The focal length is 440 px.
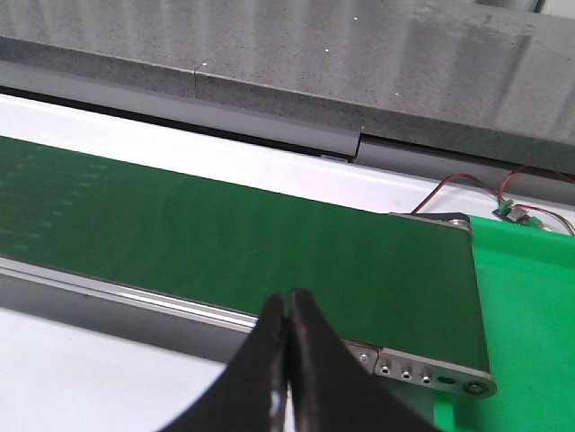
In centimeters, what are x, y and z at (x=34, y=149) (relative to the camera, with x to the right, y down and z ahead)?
(-25.9, -5.8, 46.2)

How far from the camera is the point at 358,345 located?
31.5cm

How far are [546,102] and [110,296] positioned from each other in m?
0.593

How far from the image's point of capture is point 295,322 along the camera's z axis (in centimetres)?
9.4

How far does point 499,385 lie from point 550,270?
175mm

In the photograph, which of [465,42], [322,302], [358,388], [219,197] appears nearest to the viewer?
[358,388]

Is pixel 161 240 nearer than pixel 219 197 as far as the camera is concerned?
Yes

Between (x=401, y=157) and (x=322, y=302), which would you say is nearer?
(x=322, y=302)

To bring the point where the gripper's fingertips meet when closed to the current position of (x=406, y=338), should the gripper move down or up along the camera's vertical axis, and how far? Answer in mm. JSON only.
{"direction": "down", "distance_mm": 64}

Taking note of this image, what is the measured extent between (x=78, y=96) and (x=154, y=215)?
1.151 feet

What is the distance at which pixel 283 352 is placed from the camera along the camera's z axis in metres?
0.085

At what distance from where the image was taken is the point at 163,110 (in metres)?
0.630

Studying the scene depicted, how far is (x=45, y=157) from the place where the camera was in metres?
0.452

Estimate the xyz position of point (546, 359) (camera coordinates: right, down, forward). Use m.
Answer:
(0.231, 0.135, 0.393)

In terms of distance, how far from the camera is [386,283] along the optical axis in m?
0.361

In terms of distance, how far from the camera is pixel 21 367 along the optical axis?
353 millimetres

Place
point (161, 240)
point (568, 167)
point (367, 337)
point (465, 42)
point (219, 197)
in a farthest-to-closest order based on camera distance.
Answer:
1. point (465, 42)
2. point (568, 167)
3. point (219, 197)
4. point (161, 240)
5. point (367, 337)

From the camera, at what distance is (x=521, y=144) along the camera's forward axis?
53.1 centimetres

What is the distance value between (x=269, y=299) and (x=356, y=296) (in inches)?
10.02

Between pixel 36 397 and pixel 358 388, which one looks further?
pixel 36 397

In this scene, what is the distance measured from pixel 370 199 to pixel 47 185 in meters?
0.359

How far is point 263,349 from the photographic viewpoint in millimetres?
84

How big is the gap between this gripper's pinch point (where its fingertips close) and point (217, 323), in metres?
0.230

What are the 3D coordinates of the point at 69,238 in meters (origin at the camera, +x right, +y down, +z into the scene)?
(-0.177, 0.028, 0.368)

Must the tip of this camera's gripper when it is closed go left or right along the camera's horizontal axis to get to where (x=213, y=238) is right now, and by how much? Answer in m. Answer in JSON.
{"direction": "left", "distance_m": 0.065}

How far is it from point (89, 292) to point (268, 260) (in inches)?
5.55

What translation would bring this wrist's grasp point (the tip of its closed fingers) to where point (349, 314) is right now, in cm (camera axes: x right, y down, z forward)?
(4.6, 5.0, 21.8)
